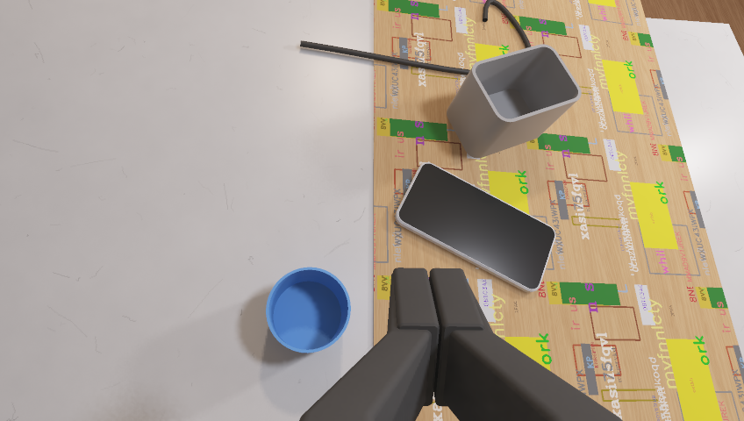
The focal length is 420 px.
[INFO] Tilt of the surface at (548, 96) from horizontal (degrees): 90
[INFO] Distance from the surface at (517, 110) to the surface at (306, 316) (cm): 30.3
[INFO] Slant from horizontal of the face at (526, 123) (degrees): 90
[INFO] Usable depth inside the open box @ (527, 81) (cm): 6.5
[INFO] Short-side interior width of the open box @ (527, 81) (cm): 6.0
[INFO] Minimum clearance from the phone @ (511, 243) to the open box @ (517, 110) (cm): 3.2
